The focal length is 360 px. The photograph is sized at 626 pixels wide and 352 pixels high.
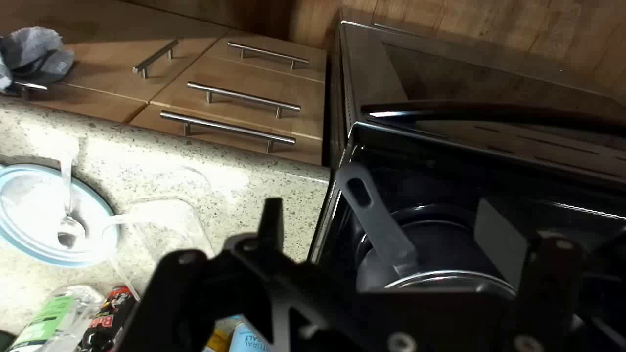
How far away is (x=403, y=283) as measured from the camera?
1.193ft

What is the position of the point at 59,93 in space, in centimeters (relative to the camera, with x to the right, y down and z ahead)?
(-39.7, -12.9, 55.7)

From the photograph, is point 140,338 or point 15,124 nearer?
point 140,338

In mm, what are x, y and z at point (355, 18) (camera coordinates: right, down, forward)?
(119, -469, 1063)

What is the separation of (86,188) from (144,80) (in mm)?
255

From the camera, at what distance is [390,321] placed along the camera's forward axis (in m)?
0.07

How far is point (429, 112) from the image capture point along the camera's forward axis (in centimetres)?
46.5

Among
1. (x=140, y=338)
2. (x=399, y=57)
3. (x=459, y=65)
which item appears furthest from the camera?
(x=459, y=65)

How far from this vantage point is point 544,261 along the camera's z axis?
0.333ft

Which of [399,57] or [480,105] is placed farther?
[399,57]

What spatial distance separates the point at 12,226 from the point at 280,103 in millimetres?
463

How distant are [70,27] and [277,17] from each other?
1.922 ft

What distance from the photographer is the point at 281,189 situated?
1.625 feet

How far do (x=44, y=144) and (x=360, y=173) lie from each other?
431 mm

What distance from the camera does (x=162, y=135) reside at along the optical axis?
474mm

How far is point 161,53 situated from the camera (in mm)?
733

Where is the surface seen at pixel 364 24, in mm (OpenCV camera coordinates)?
(132, -411, 968)

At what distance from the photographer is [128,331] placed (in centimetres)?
8.1

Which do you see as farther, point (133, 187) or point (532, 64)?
point (532, 64)

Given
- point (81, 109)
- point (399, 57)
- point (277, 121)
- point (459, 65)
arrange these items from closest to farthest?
point (81, 109) → point (277, 121) → point (399, 57) → point (459, 65)

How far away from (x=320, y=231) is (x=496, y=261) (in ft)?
1.21

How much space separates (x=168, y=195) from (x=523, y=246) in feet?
1.56

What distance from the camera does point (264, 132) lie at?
0.55m
